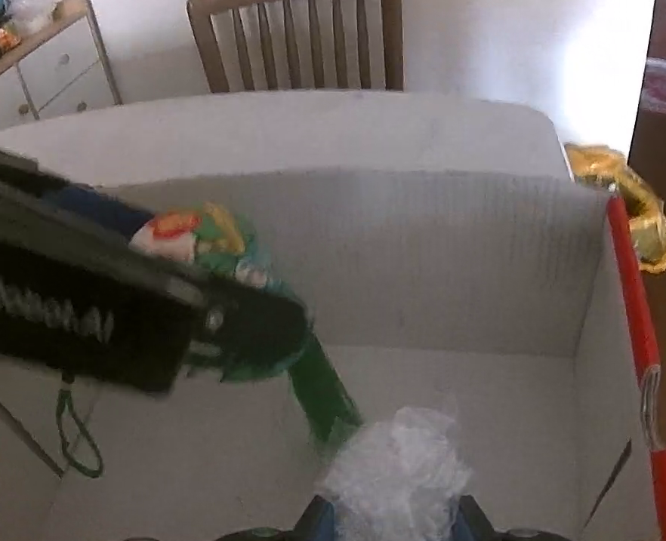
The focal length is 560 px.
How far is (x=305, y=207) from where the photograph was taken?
0.835 feet

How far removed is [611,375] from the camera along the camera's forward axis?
0.19 metres

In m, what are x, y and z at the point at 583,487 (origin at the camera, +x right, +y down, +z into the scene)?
(0.111, 0.094, 0.218)

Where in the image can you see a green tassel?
[326,395]

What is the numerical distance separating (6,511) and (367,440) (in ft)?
0.67

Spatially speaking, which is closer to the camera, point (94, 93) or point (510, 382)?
point (510, 382)

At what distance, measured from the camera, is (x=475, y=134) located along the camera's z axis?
1.542ft

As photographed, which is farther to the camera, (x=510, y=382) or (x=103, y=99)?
(x=103, y=99)

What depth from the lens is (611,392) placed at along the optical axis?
0.19m

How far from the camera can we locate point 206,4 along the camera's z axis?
1083 millimetres

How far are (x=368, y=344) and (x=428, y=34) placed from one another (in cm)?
104.3

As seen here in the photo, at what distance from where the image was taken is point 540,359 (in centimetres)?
28.0

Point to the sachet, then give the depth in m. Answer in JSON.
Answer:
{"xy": [205, 241], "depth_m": 0.174}

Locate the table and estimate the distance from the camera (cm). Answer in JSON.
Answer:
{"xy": [308, 133], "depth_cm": 50.4}

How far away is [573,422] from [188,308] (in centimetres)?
21.9

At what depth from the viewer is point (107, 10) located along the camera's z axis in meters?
1.23

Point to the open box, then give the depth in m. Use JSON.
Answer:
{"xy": [447, 256], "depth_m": 0.255}

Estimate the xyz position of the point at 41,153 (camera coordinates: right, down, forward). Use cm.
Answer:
(-35.0, -15.4, 60.6)

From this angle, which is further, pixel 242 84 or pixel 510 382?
pixel 242 84

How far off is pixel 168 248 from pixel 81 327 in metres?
0.09

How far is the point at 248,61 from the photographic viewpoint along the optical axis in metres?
1.20

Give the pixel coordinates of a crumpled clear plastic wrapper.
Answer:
(402,482)
